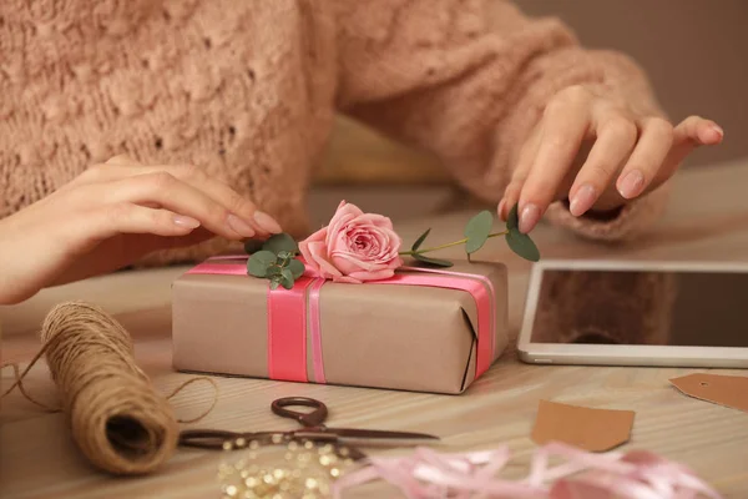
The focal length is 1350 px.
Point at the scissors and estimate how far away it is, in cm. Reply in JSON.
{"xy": [299, 434], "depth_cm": 61.4}
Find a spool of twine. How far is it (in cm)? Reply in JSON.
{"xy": [106, 392], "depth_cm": 58.6}
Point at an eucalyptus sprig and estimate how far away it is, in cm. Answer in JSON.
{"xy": [479, 240], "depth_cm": 71.2}
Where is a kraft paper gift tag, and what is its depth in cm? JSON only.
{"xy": [581, 426], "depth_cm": 62.8}
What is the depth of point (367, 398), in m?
0.67
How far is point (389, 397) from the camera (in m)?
0.67
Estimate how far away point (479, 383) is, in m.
0.69
